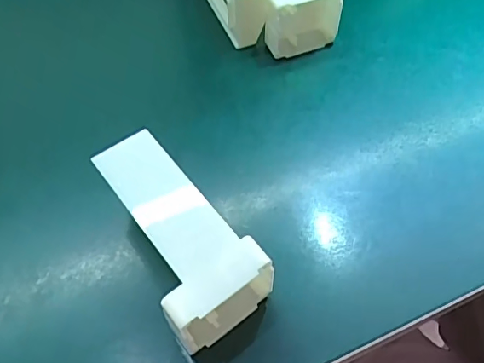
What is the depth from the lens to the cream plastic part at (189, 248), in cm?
26.9
